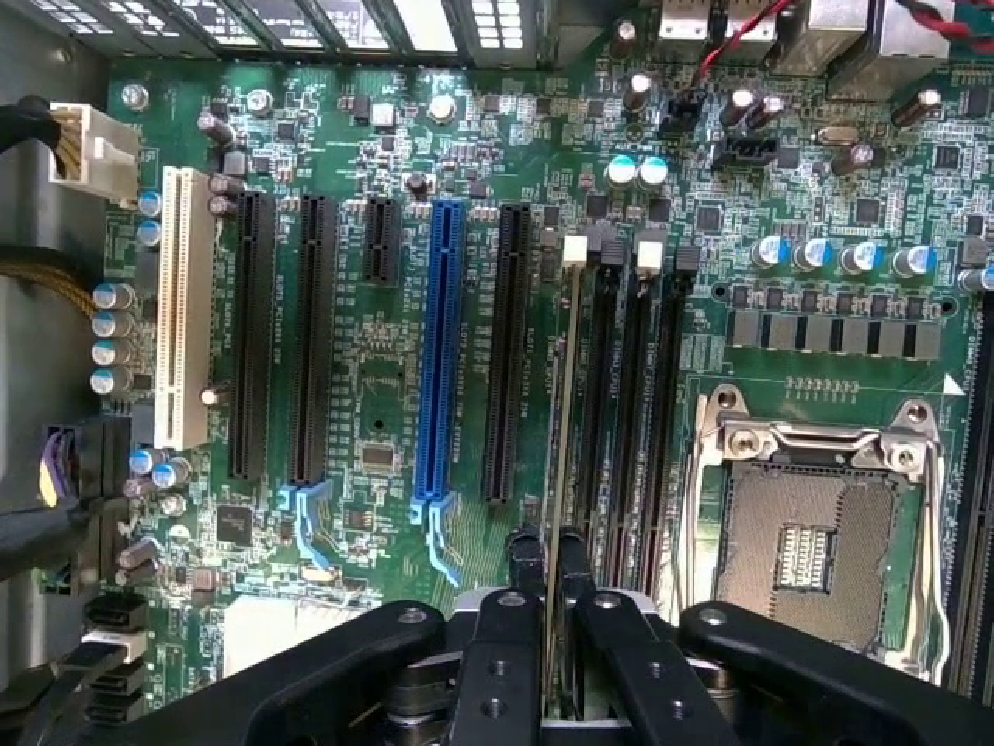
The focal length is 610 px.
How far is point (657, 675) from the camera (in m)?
0.09
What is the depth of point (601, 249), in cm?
17.1
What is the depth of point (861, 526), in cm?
18.4
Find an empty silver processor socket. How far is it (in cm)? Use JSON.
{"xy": [816, 530], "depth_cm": 18.6}
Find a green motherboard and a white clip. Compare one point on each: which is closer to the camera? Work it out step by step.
Green motherboard: at (375, 390), depth ≈ 19.6 cm
White clip: at (575, 247), depth ≈ 17.1 cm
Depths: 17.1 < 19.6
Closer to the camera: white clip
